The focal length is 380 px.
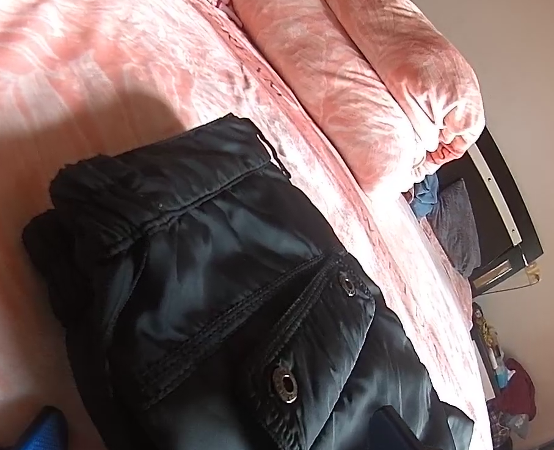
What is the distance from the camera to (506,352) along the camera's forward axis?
6.394 feet

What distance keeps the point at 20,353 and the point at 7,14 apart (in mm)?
197

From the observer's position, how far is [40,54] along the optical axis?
0.521 ft

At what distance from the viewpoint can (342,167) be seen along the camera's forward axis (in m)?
0.614

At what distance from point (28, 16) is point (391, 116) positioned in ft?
2.014

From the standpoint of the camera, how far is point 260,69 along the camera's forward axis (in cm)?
57.4

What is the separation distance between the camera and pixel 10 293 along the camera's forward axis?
0.089m

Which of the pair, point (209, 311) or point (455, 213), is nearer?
point (209, 311)

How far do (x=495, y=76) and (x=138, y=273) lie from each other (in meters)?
2.081

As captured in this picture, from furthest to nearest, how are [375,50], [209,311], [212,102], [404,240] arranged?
1. [404,240]
2. [375,50]
3. [212,102]
4. [209,311]

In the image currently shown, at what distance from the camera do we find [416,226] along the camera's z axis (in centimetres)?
127.7

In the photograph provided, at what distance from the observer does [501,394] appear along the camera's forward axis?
1.725 meters

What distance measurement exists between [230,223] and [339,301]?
0.059 m

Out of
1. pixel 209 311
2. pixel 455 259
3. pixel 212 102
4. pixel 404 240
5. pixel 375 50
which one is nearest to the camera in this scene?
pixel 209 311

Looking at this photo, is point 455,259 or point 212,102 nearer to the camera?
point 212,102

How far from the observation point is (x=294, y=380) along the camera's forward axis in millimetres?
109

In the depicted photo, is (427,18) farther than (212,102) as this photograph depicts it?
Yes

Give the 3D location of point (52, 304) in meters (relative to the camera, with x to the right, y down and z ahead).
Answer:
(-0.069, 0.023, 0.099)

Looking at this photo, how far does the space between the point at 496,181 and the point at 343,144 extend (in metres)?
1.480

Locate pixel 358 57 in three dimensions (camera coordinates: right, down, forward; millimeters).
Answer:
(162, -325, 660)

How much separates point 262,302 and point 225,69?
0.366 meters

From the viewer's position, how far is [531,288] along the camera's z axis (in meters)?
1.822

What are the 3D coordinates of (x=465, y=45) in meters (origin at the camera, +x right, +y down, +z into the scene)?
(0.976, -0.953, 1.592)
